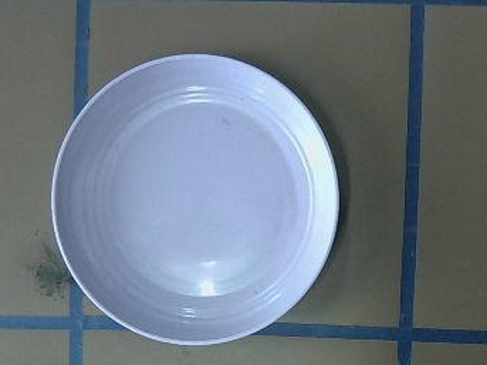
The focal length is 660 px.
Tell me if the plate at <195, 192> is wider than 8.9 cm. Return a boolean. True
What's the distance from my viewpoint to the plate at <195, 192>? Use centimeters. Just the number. 46.5
